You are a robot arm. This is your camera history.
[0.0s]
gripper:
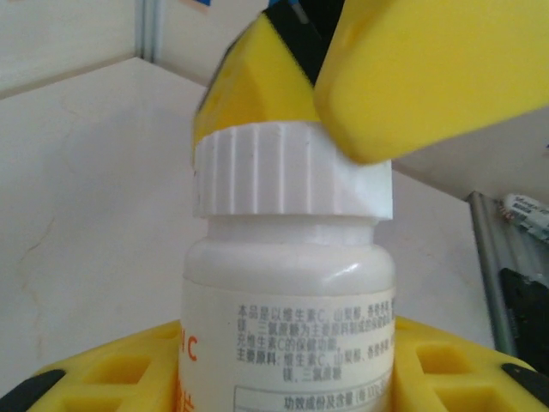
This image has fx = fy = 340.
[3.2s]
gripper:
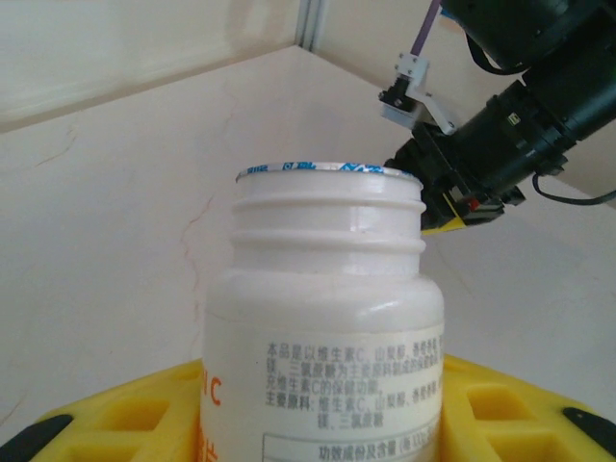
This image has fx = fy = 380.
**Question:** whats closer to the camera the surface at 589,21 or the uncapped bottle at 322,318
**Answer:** the uncapped bottle at 322,318

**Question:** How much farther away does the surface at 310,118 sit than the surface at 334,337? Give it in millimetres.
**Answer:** 493 mm

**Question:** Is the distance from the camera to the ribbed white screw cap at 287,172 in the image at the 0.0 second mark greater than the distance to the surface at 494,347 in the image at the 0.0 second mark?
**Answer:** no

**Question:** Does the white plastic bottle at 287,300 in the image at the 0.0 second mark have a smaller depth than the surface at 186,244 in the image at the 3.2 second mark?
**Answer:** yes

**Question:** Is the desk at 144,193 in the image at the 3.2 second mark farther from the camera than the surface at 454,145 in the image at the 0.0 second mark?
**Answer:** no

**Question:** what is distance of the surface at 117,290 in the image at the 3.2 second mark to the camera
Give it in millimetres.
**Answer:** 303 mm

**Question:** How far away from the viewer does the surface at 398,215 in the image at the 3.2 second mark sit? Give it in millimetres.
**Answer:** 63 mm

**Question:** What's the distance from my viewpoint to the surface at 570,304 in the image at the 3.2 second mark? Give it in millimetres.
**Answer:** 387 mm

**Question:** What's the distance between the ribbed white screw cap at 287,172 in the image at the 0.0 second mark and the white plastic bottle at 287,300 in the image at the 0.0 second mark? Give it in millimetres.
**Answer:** 20 mm

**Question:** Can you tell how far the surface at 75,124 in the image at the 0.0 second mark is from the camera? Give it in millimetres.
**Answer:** 465 mm

